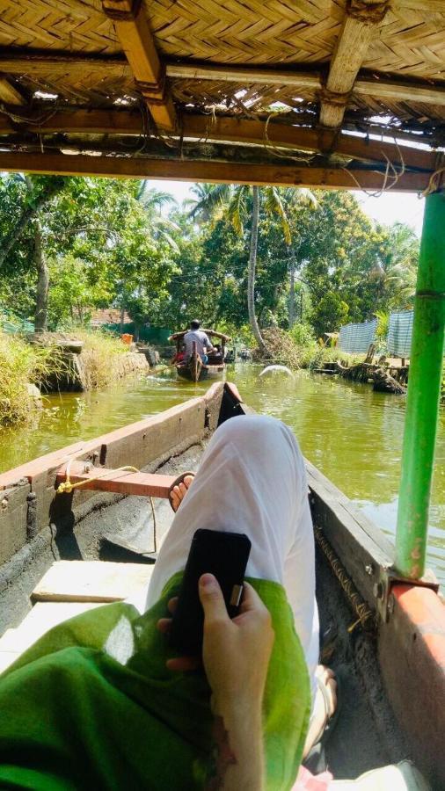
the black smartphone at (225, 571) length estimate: 15.1 cm
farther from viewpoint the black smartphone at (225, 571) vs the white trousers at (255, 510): The white trousers
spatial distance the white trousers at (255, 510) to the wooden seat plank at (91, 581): 90.8 cm
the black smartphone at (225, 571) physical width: 7.2 cm
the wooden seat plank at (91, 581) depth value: 178.7 cm
